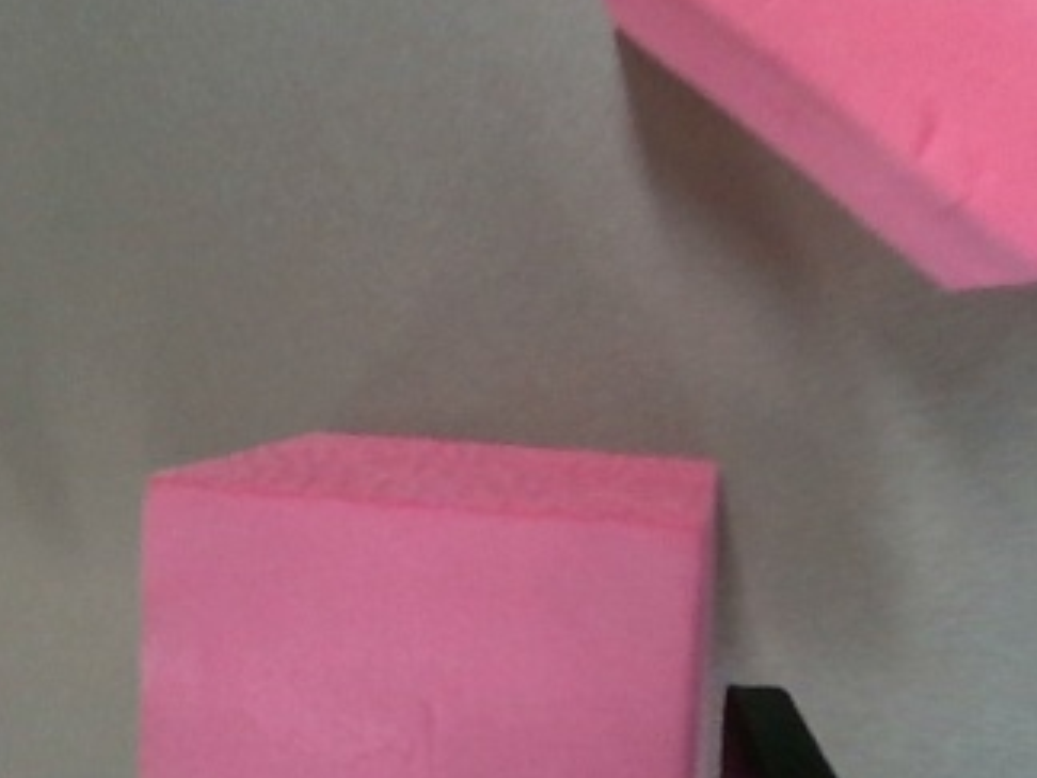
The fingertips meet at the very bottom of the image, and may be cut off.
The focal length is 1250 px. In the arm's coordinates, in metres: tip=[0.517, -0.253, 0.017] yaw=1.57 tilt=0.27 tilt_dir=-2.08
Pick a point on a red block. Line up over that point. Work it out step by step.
Red block: at (424, 773)
Where the gripper would land: (354, 755)
Gap right in the picture: about 0.018 m
Gap up in the picture: about 0.011 m
Picture right, in the arm's axes = (cos(yaw), sin(yaw)) = (cos(1.57), sin(1.57)) = (0.001, 1.000)
Picture up, in the arm's axes = (-sin(yaw), cos(yaw)) = (-1.000, 0.001)
Move = gap right * picture right + gap up * picture up = 0.018 * (0.001, 1.000) + 0.011 * (-1.000, 0.001) = (-0.011, 0.018) m
Goal = tip + move = (0.517, -0.253) + (-0.011, 0.018) = (0.506, -0.235) m
Distance to move = sqrt((-0.011)^2 + 0.018^2) = 0.021 m
Lined up already (within 0.02 m)? 0.021 >= 0.02, so no
